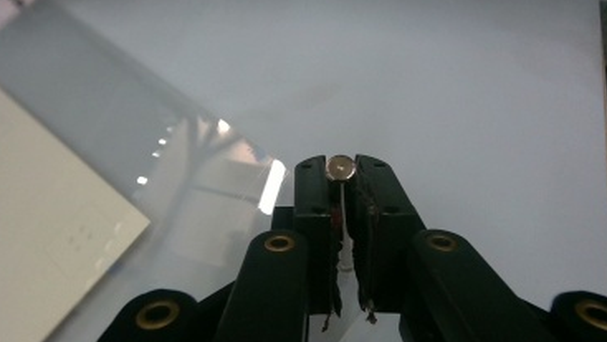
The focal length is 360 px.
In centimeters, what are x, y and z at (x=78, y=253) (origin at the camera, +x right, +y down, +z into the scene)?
(-10.3, 3.8, 16.3)

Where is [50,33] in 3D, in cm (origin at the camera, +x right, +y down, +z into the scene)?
(-17.9, -9.7, 25.4)

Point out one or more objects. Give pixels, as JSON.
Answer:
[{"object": "small silver stud", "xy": [339, 169]}]

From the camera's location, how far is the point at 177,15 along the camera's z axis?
0.781 feet

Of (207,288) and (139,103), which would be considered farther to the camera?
(139,103)

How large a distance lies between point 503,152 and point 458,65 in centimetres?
5.3

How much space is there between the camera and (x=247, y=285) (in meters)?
0.061

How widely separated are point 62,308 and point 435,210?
16.2 centimetres

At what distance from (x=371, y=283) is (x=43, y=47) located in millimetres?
279

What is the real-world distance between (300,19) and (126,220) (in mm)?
148

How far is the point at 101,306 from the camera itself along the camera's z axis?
5.86 inches

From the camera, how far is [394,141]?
0.163 metres

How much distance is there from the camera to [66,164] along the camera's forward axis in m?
0.191

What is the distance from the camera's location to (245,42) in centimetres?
21.4

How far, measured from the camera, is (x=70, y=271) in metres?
0.159

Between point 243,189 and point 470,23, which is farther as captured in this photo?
point 470,23

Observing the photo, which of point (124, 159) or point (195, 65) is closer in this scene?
point (124, 159)

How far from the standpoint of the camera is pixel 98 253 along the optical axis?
0.529 feet
